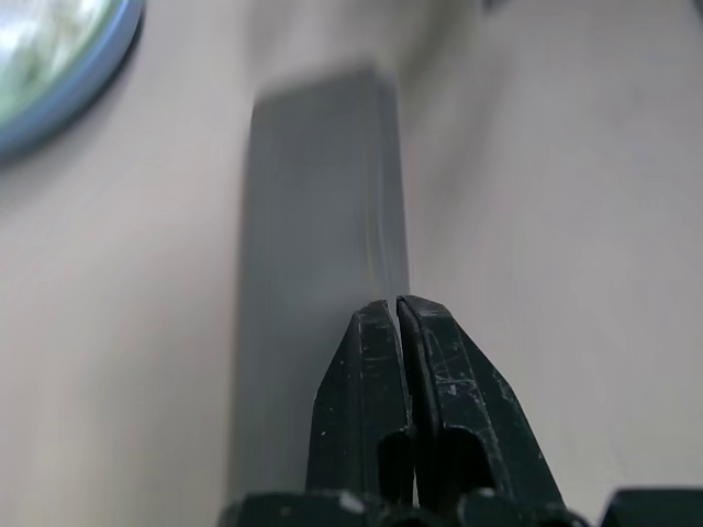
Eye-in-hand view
farther item, the surface at [86, 110] vs the surface at [414, 222]: surface at [86, 110]
farther item, the surface at [482, 142] vs the surface at [341, 365]: surface at [482, 142]
farther item, the surface at [411, 475] vs the surface at [447, 225]: surface at [447, 225]
the surface at [422, 362] depth from viewpoint (millimeters): 70
the surface at [482, 142] / the surface at [422, 362] distance (millimeters): 125
true distance the surface at [447, 225] to the surface at [86, 110] (millimeters): 189
straight-line distance the surface at [411, 475] to the surface at [341, 365] (millimeters): 20
